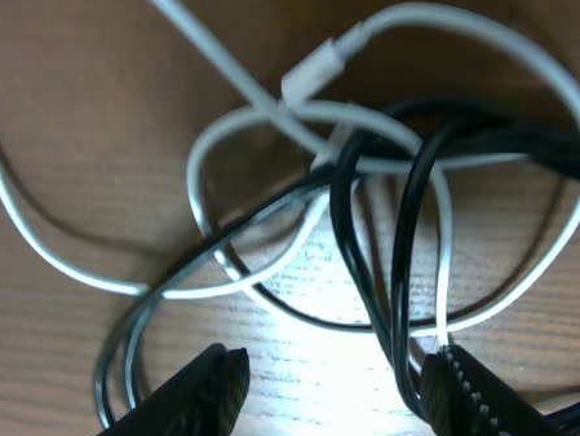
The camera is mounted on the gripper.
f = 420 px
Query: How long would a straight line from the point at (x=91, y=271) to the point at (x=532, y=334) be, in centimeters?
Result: Roughly 14.1 cm in a straight line.
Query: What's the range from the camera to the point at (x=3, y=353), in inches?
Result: Estimated at 6.2 in.
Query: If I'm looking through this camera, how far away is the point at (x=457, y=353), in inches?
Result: Roughly 3.4 in from the viewpoint.
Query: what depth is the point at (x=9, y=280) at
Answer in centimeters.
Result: Estimated at 14.6 cm.
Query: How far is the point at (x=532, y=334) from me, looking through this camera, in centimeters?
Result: The depth is 12.4 cm.
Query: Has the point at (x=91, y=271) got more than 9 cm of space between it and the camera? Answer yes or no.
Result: Yes.
